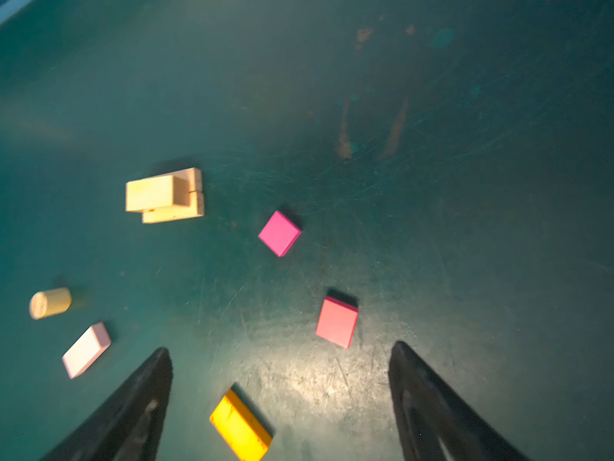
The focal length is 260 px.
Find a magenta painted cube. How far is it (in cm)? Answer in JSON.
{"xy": [279, 232], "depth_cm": 25.0}
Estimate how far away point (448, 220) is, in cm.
21.8
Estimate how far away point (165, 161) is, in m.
0.320
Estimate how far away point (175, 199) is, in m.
0.265
